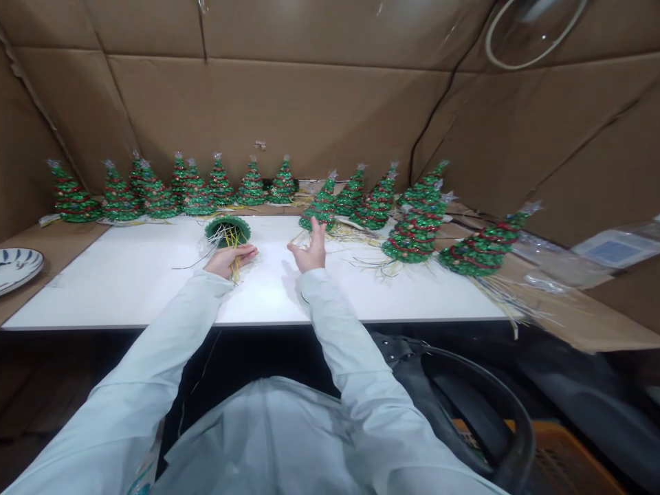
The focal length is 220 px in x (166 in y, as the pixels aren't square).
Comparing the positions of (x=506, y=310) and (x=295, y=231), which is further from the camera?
(x=295, y=231)

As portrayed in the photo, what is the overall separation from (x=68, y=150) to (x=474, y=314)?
43.57 inches

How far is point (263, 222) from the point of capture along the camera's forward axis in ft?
1.974

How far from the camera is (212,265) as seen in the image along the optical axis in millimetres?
337

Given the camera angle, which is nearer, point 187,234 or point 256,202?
point 187,234

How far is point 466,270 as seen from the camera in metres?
0.555

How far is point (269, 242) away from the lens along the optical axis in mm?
520

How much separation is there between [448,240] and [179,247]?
0.700 metres

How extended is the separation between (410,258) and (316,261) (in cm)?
26.5

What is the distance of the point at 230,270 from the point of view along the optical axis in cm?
37.4

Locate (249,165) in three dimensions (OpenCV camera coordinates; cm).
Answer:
(-24.0, -33.4, 62.0)

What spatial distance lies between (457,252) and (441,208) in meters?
0.139

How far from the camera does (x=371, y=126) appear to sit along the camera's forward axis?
724mm

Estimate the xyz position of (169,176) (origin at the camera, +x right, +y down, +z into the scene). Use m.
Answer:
(-0.481, -0.291, 0.556)

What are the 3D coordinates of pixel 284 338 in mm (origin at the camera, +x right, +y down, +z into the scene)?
(-125, 329, 585)

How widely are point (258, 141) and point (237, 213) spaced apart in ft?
0.961

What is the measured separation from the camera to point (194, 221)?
1.762ft

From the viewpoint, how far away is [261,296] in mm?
370

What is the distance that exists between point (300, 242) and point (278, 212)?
0.677 feet

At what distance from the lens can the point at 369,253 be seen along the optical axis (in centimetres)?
56.7
